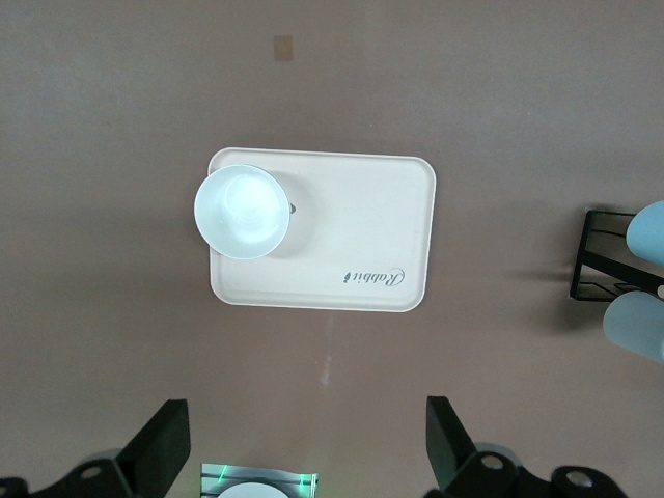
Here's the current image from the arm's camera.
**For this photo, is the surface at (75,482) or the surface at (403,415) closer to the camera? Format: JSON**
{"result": "surface at (75,482)"}

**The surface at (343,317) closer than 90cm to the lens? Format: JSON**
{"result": true}

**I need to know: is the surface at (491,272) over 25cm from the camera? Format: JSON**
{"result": true}

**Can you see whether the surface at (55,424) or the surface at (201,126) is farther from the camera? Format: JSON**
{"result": "surface at (55,424)"}

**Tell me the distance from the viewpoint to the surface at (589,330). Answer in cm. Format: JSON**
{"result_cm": 60.1}

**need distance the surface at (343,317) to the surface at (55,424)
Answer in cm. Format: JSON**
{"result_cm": 49.5}

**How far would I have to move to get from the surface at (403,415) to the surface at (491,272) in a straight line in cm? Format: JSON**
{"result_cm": 26.3}

